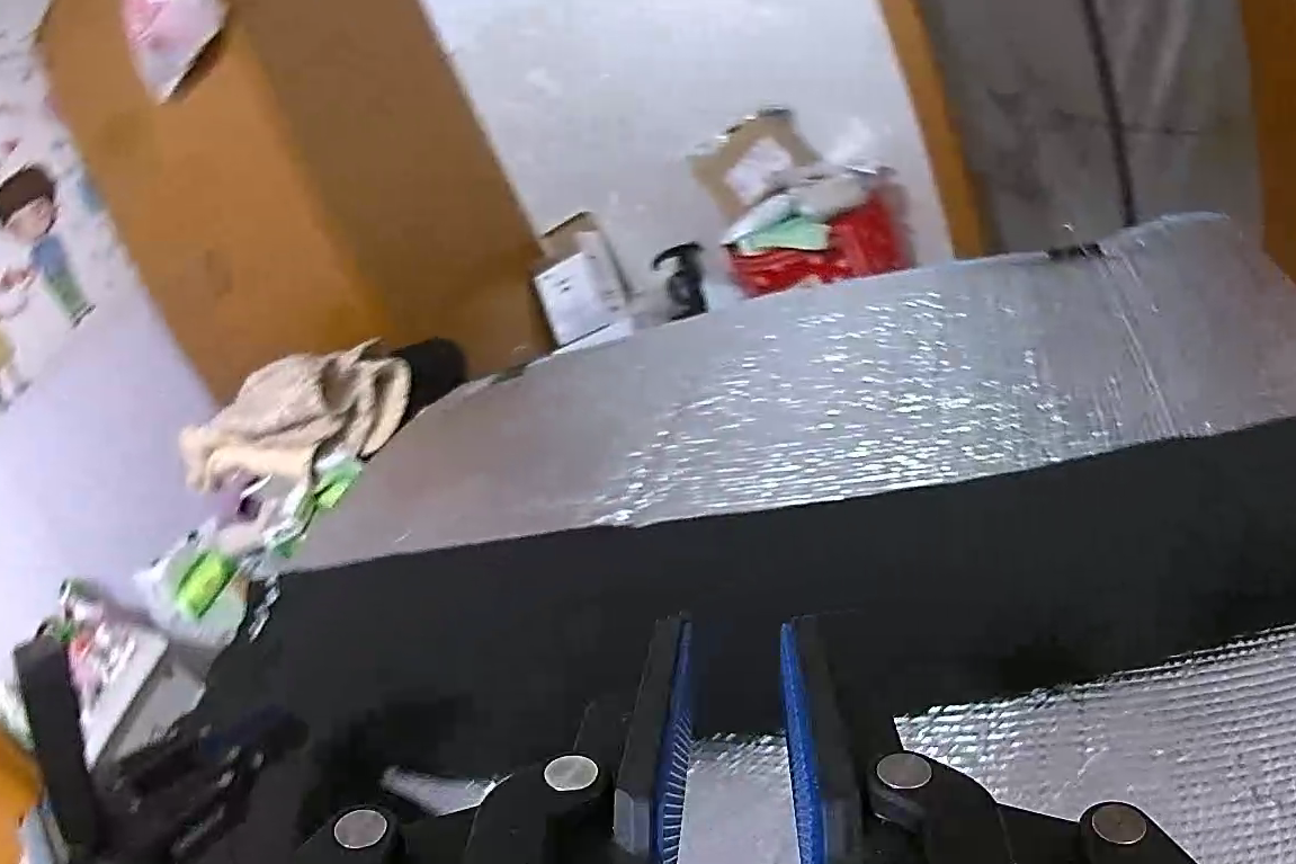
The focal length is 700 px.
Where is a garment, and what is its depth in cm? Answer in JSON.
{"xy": [303, 407], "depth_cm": 93.5}
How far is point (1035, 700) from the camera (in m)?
0.254
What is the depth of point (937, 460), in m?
0.389
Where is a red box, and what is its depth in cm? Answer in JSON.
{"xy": [866, 239], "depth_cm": 120.9}
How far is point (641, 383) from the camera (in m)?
0.614
